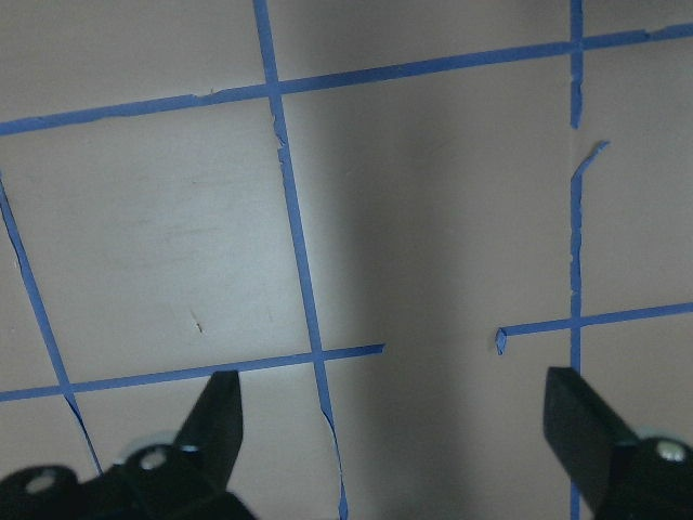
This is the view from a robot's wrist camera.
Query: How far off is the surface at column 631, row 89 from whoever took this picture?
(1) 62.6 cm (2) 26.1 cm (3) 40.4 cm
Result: (3)
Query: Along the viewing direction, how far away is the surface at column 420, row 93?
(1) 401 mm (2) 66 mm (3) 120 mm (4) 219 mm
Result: (1)
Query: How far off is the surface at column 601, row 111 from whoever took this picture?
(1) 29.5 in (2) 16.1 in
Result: (2)
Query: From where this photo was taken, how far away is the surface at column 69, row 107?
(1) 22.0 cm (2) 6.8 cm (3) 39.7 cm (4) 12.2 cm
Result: (3)
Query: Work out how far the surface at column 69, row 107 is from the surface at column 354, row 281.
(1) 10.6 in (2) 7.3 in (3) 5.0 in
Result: (1)
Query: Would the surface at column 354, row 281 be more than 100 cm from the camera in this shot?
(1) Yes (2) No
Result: (2)
